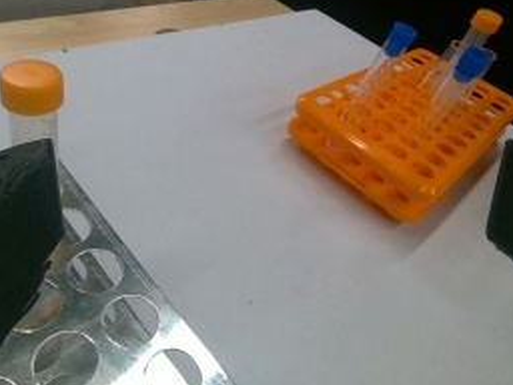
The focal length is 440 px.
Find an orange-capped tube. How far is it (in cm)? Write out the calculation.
Pixel: (29, 77)
Edge pixels: (5, 106), (59, 106)
Apparent size = 59 - 5 = 54 px
Real size ≈ 1.7 cm
Distance = focal length · real size / apparent size = 440 · 1.7 / 54 = 13.9 cm
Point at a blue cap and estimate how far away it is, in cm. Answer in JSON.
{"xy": [403, 33], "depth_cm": 28.6}
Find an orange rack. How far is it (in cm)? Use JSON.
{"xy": [403, 167], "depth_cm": 30.1}
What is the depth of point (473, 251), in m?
0.325
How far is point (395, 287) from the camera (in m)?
0.281
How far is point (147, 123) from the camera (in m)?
0.349
